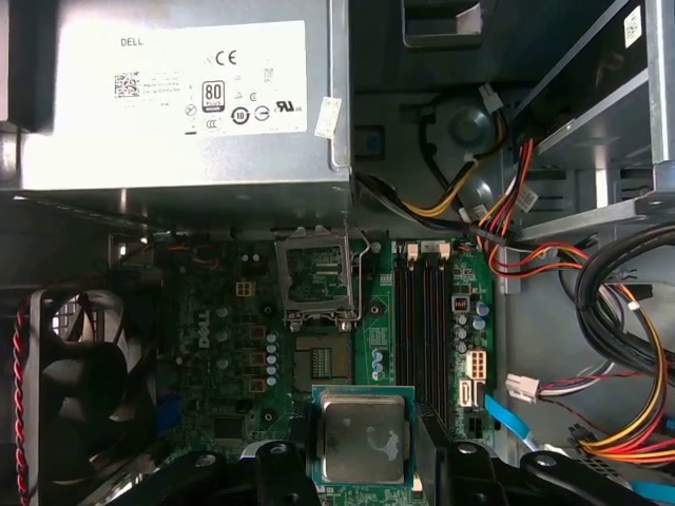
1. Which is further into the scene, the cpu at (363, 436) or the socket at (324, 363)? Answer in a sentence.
Of the cpu at (363, 436) and the socket at (324, 363), the more remote from the camera is the socket.
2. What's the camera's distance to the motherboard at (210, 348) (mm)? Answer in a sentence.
The motherboard at (210, 348) appears at a camera distance of 296 mm.
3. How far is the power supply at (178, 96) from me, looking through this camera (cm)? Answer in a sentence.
The range from the camera to the power supply at (178, 96) is 15.8 cm.
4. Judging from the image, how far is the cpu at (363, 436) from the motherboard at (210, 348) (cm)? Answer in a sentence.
The estimated distance from the motherboard at (210, 348) to the cpu at (363, 436) is 17.8 cm.
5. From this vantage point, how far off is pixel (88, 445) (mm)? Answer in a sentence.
Pixel (88, 445) appears at a camera distance of 201 mm.
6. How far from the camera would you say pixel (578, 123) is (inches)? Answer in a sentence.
The camera sees pixel (578, 123) at a depth of 8.0 in.
